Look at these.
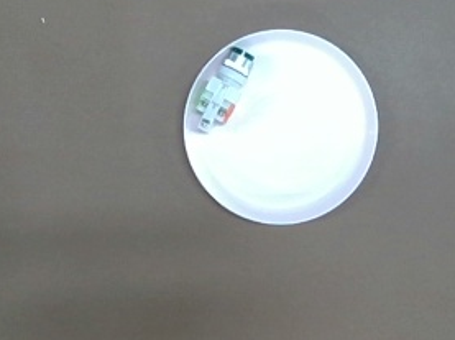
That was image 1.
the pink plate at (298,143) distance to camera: 61.9 cm
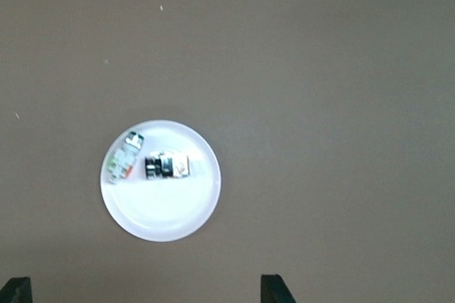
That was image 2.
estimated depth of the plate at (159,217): 60.7 cm
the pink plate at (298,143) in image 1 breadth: 18.4 cm
